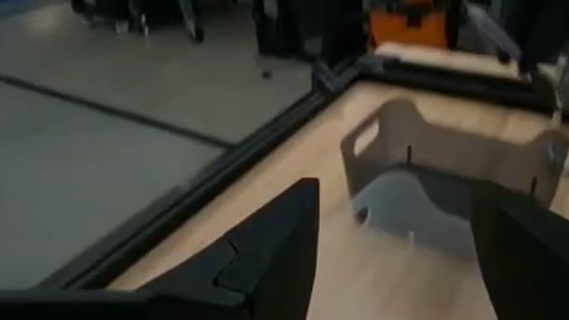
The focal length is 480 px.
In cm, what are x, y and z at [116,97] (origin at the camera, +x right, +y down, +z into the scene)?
(-97.6, -37.6, 297.1)

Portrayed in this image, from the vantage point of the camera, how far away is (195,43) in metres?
3.673

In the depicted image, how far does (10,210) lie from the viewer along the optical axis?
6.897ft

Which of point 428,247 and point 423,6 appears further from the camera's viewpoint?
point 423,6

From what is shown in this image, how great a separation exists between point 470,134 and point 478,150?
0.021 metres

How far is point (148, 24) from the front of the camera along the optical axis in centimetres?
402.1

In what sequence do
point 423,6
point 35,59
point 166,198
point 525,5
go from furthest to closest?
point 35,59 > point 423,6 > point 166,198 > point 525,5

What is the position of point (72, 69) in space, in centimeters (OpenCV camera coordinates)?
(-141.1, -61.8, 341.8)

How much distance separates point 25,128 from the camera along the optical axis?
8.912 feet

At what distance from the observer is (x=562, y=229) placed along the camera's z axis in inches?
2.88

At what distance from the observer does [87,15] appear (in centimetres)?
420.8

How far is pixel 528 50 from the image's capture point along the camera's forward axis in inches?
12.47

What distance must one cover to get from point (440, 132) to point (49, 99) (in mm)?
2973

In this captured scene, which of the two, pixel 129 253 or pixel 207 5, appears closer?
pixel 129 253

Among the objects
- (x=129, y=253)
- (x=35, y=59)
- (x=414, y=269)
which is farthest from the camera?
(x=35, y=59)

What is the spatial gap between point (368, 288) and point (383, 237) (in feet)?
0.209

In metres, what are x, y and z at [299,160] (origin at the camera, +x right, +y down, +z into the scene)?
(0.021, 0.000, 0.590)

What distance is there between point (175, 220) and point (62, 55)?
3636 mm

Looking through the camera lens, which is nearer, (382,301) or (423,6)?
(382,301)

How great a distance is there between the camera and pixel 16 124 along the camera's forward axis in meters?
2.779

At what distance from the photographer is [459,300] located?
381 mm

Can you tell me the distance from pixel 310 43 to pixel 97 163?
1497mm

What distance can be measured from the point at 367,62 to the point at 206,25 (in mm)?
3479
